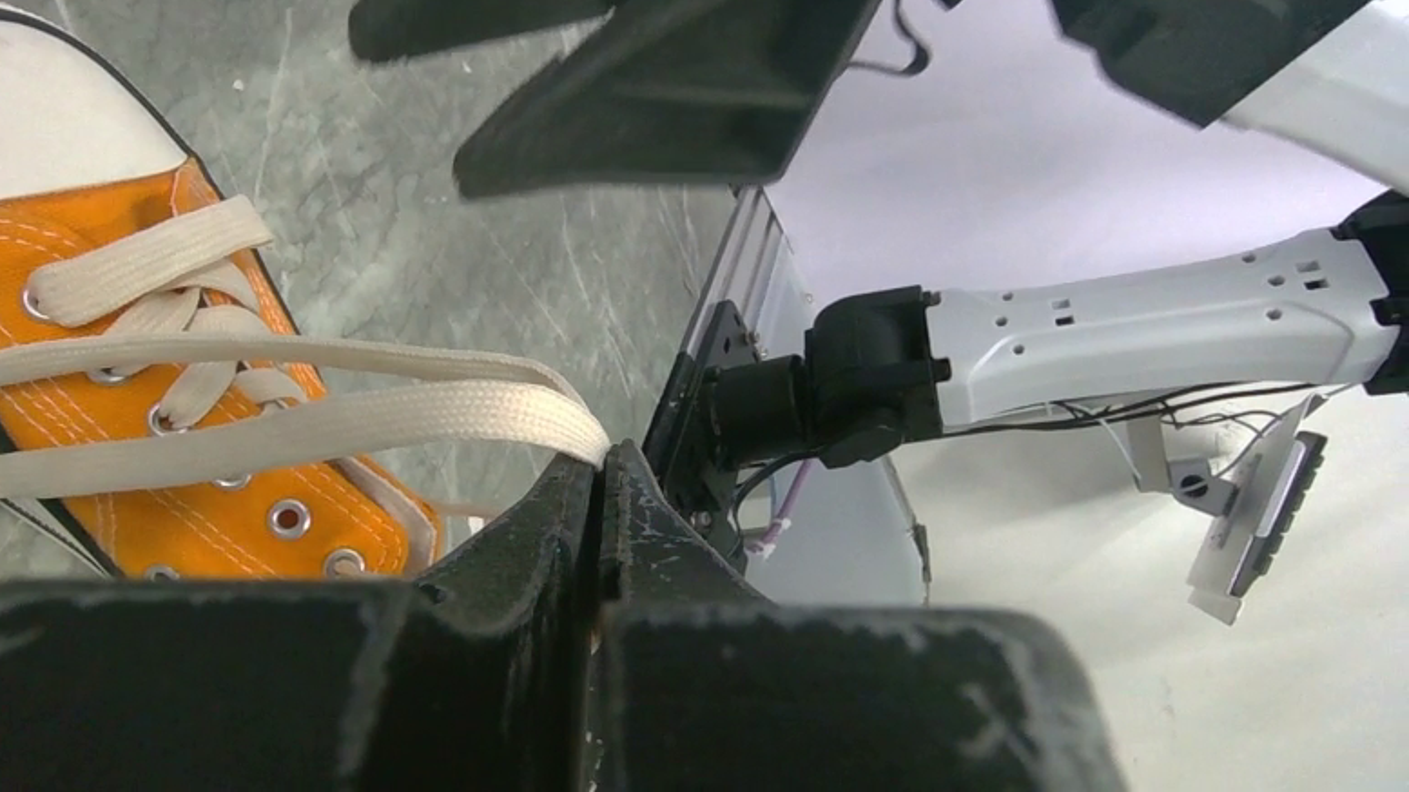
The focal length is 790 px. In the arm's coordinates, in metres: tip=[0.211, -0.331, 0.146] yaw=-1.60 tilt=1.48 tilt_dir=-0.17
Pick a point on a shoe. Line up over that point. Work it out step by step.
Shoe: at (87, 348)
Spot straight below the gripper: (334, 520)
Offset right in the image: about -0.059 m
Offset up in the image: about 0.022 m
Image right, in the arm's axes = (cos(yaw), sin(yaw)) = (cos(-1.60), sin(-1.60)) = (-0.029, -1.000)
Image up, in the arm's axes = (-sin(yaw), cos(yaw)) = (1.000, -0.029)
Move = offset right * image right + offset up * image up = -0.059 * (-0.029, -1.000) + 0.022 * (1.000, -0.029) = (0.024, 0.058) m
Target = tip + move = (0.211, -0.331) + (0.024, 0.058) = (0.235, -0.273) m
Distance to move = sqrt(0.024^2 + 0.058^2) = 0.063 m
Lined up already (within 0.02 m)? 0.063 >= 0.02, so no
